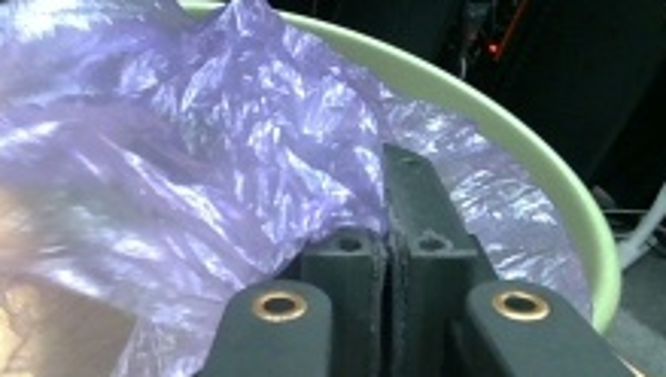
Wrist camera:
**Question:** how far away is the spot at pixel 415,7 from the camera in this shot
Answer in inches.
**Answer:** That's 64.4in.

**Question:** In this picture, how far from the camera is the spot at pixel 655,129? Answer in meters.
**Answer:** It's about 1.861m away.

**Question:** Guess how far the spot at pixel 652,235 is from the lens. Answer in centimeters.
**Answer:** 201.9cm from the camera.

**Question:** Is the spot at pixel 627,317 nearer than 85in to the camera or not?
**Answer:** Yes.

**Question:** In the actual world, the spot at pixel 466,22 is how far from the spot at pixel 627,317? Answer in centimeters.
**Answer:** It comes to 91.4cm.

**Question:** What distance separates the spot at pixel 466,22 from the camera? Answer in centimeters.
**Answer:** About 194.8cm from the camera.

